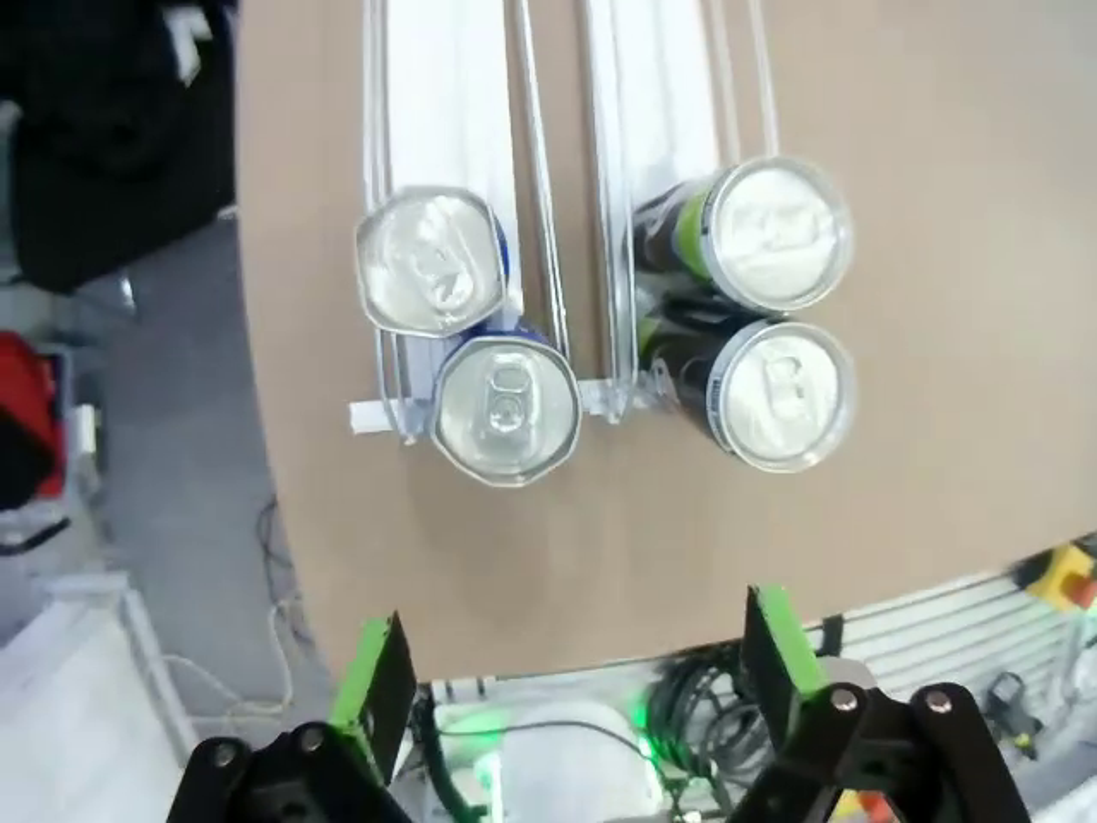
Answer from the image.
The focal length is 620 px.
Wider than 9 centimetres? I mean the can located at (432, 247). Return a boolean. false
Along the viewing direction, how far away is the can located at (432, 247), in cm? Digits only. 18.5
